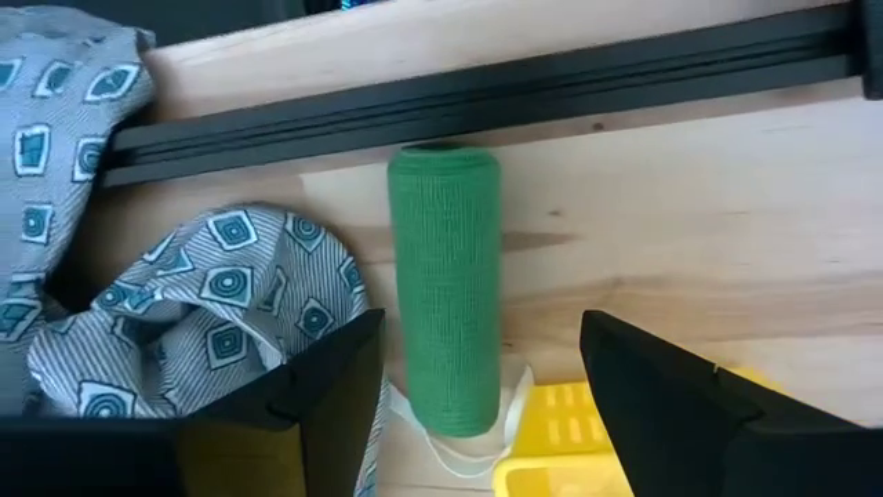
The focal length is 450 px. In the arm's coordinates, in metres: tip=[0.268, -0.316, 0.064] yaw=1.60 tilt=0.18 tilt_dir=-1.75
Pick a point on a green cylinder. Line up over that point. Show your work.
Green cylinder: pixel (444, 290)
Spot straight below the gripper: (497, 262)
Gap right in the image ≈ -0.016 m
Gap up in the image ≈ -0.008 m
Image right, in the arm's axes = (cos(yaw), sin(yaw)) = (cos(1.60), sin(1.60)) = (-0.029, 1.000)
Image up, in the arm's axes = (-sin(yaw), cos(yaw)) = (-1.000, -0.029)
Move = gap right · image right + gap up · image up = -0.016 · (-0.029, 1.000) + (-0.008) · (-1.000, -0.029) = (0.008, -0.016) m
New position = tip + move = (0.268, -0.316) + (0.008, -0.016) = (0.276, -0.332) m
Length of the move = √(0.008² + (-0.016)²) = 0.018 m
Lined up before moving (within 0.02 m)? 0.018 < 0.02, so yes
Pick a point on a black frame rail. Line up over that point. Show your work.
Black frame rail: pixel (483, 97)
Spot straight below the gripper: (497, 262)
Gap right in the image ≈ -0.006 m
Gap up in the image ≈ 0.054 m
Image right, in the arm's axes = (cos(yaw), sin(yaw)) = (cos(1.60), sin(1.60)) = (-0.029, 1.000)
Image up, in the arm's axes = (-sin(yaw), cos(yaw)) = (-1.000, -0.029)
Move = gap right · image right + gap up · image up = -0.006 · (-0.029, 1.000) + 0.054 · (-1.000, -0.029) = (-0.054, -0.008) m
New position = tip + move = (0.268, -0.316) + (-0.054, -0.008) = (0.214, -0.324) m
Length of the move = √((-0.054)² + (-0.008)²) = 0.055 m
Lined up before moving (within 0.02 m)? 0.055 ≥ 0.02, so no
